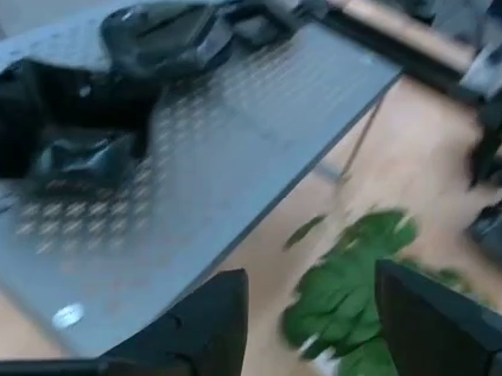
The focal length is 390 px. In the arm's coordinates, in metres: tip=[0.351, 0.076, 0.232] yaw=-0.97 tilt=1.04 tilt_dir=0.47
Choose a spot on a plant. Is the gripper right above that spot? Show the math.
Plant: at (331, 322)
Going straight down, the gripper lands at: (257, 361)
Error right in the picture: about 0.050 m
Error up in the picture: about 0.035 m
Picture right, in the arm's axes = (cos(yaw), sin(yaw)) = (cos(-0.97), sin(-0.97)) = (0.565, -0.825)
Picture up, in the arm's axes = (-sin(yaw), cos(yaw)) = (0.825, 0.565)
Move = error right * picture right + error up * picture up = 0.050 * (0.565, -0.825) + 0.035 * (0.825, 0.565) = (0.057, -0.021) m
Target = tip + move = (0.351, 0.076) + (0.057, -0.021) = (0.408, 0.055) m
Length of the move = sqrt(0.057^2 + (-0.021)^2) = 0.061 m
Lined up (within 0.02 m)? 0.061 >= 0.02, so no
